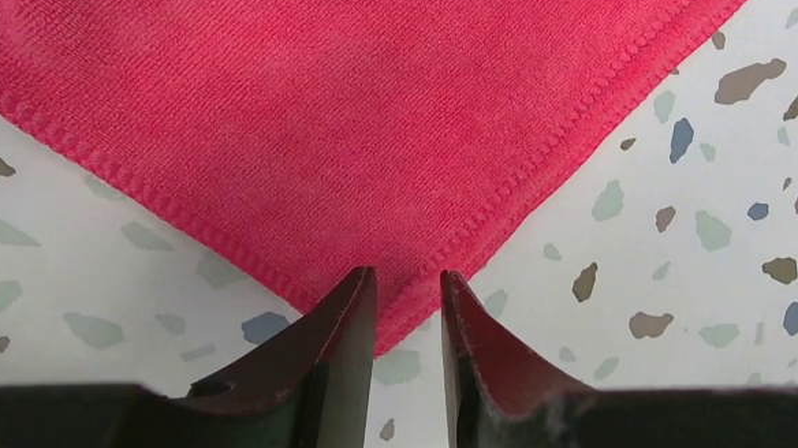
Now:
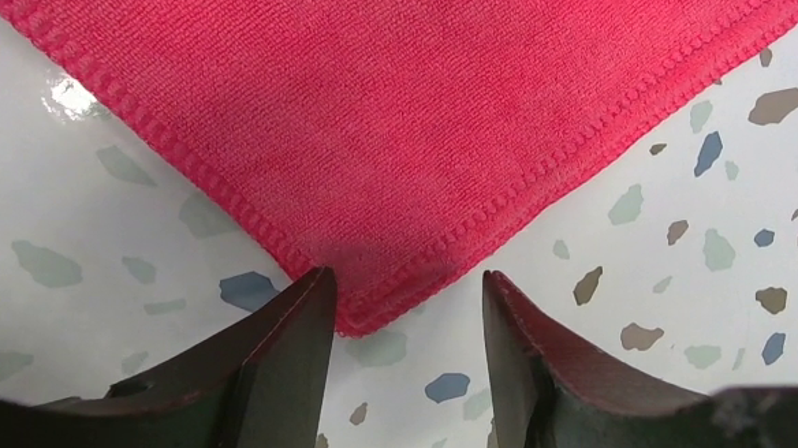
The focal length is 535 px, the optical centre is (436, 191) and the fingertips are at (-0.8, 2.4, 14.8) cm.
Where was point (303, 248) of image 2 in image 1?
[307, 287]
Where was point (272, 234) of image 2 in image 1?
[278, 278]
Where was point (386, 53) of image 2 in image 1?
[349, 104]
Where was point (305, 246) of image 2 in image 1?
[309, 285]
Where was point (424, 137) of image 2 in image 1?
[397, 170]
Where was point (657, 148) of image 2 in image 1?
[627, 143]
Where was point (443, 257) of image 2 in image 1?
[436, 275]
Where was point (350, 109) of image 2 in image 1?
[326, 158]
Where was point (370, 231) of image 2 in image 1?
[364, 261]
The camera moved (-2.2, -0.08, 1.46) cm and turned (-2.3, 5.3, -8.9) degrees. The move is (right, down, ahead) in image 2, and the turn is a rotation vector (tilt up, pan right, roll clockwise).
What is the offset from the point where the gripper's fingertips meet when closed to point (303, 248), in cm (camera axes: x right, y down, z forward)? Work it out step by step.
Same point in image 1: (307, 287)
Lens distortion: small
Without the rotation = (307, 287) rotated by (2.3, -5.3, 8.9) degrees = (242, 242)
Shift in x = 242 - 303 = -61 px
Pixels from centre = 242 - 436 = -194 px
Depth = (focal length × move right - pixels from centre × move ahead) / shift = (535 × (-2.2) - (-194) × 1.46) / (-61) = (-1177 - (-283.24)) / (-61) = -893.76 / (-61) = 14.7 cm
Right of the camera = (x - centre x) × depth / focal length = (303 - 436) × 14.7 / 535 = -3.7 cm
Down from the camera = (y - centre y) × depth / focal length = (248 - 191) × 14.7 / 535 = 1.6 cm
Offset = (right, down, depth) - fingertips = (-3.7, 1.6, 14.7) - (-0.8, 2.4, 14.8) = (-2.9, -0.8, -0.1) cm
Would closing now pinch that exact spot? maybe
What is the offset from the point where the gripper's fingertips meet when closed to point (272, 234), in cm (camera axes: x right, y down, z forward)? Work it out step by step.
Same point in image 1: (278, 278)
Lens distortion: small
Without the rotation = (278, 278) rotated by (2.3, -5.3, 8.9) degrees = (213, 229)
Shift in x = 213 - 272 = -59 px
Pixels from centre = 213 - 436 = -223 px
Depth = (focal length × move right - pixels from centre × move ahead) / shift = (535 × (-2.2) - (-223) × 1.46) / (-59) = (-1177 - (-325.58)) / (-59) = -851.42 / (-59) = 14.4 cm
Right of the camera = (x - centre x) × depth / focal length = (272 - 436) × 14.4 / 535 = -4.4 cm
Down from the camera = (y - centre y) × depth / focal length = (234 - 191) × 14.4 / 535 = 1.2 cm
Offset = (right, down, depth) - fingertips = (-4.4, 1.2, 14.4) - (-0.8, 2.4, 14.8) = (-3.6, -1.2, -0.4) cm
Would closing now pinch that exact spot? maybe
